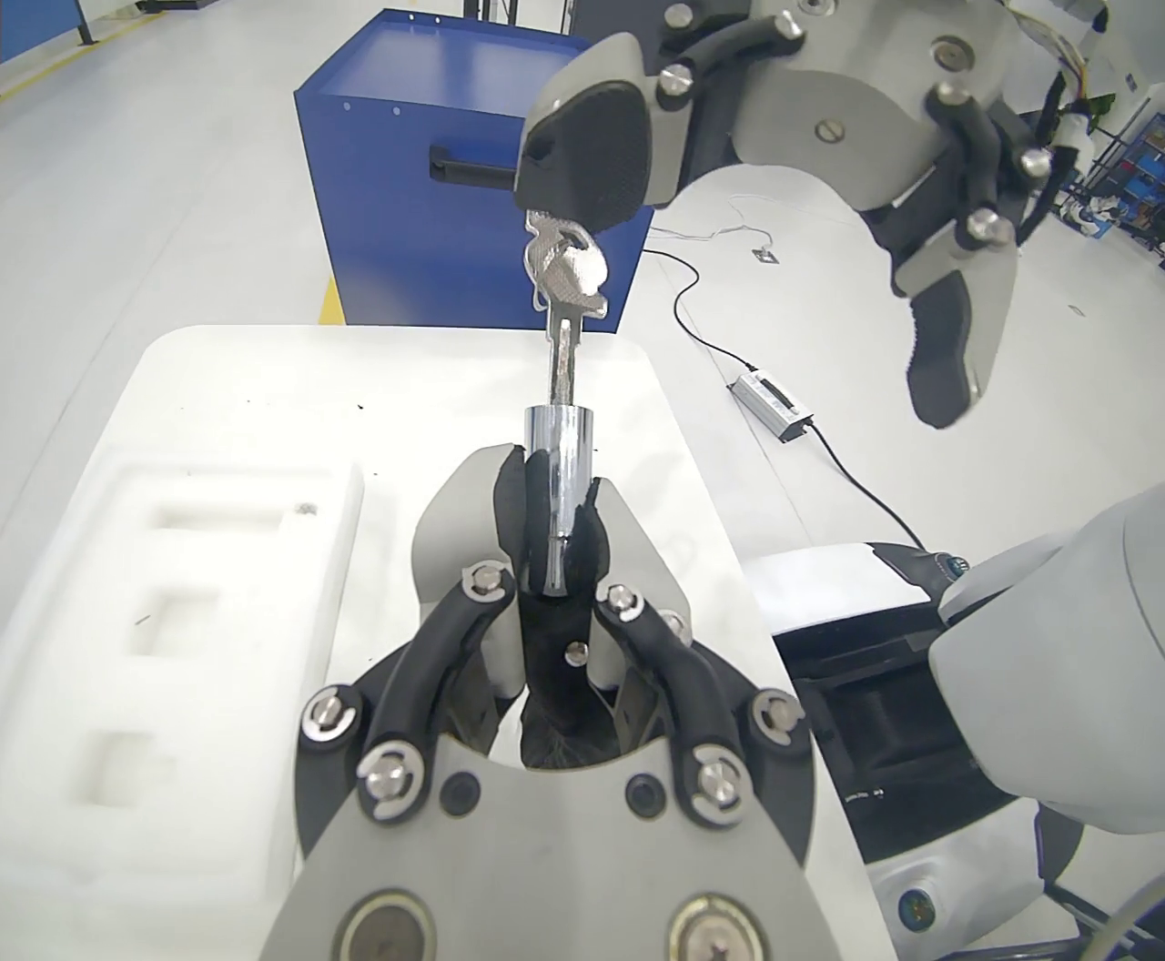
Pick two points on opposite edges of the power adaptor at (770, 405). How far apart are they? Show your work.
Actual size ≈ 28.9 cm
Endpoints: (739, 377), (803, 434)
Size in the image = √((803 − 739)² + (434 − 377)²) = 86 px
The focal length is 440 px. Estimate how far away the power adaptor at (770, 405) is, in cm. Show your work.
Depth = focal length × actual size / size in the image = 440 × 28.9 / 86 = 147.9 cm
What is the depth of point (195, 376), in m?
0.45
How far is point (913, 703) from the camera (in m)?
0.65
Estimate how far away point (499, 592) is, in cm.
8.3
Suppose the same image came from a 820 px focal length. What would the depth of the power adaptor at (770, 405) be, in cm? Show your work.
Depth = focal length × actual size / size in the image = 820 × 28.9 / 86 = 275.6 cm
